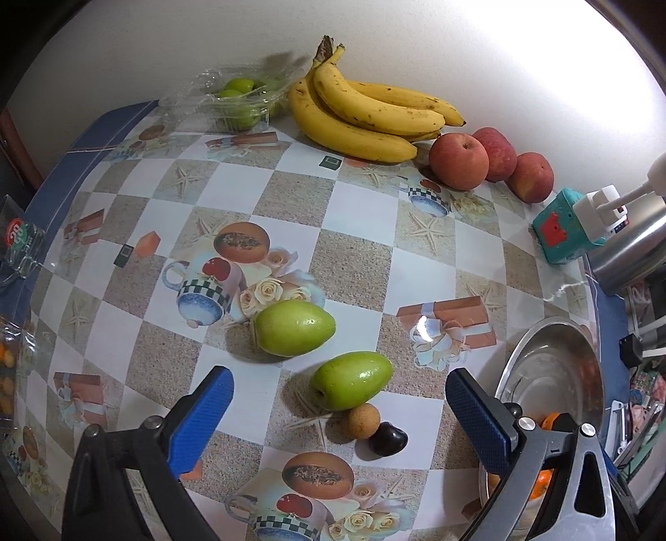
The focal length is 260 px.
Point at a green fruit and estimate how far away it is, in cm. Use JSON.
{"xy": [353, 386], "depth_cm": 15.2}
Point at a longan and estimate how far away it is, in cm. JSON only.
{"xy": [364, 421], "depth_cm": 15.4}
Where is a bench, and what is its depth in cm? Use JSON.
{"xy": [366, 266], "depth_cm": 21.6}
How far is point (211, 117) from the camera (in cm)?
27.6
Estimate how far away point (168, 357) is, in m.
0.170
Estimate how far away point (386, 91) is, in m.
0.234
